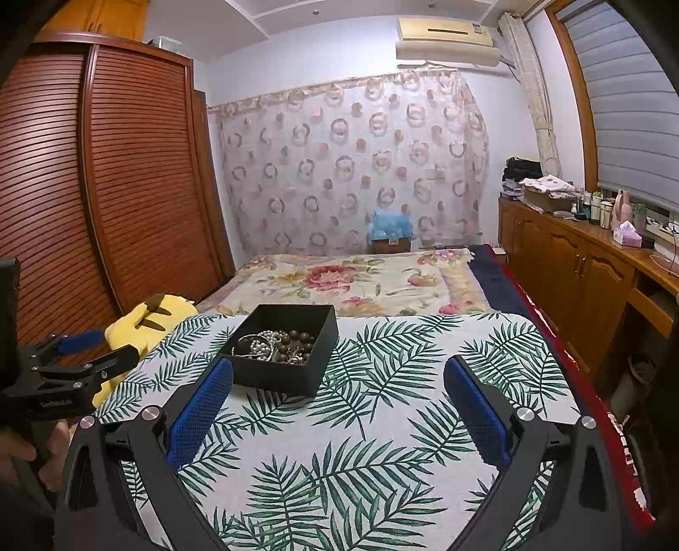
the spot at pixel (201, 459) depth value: 22 cm
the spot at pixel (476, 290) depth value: 101 cm
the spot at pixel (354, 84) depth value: 166 cm
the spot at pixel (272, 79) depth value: 170 cm
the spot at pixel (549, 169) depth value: 134 cm
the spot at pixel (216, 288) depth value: 139 cm
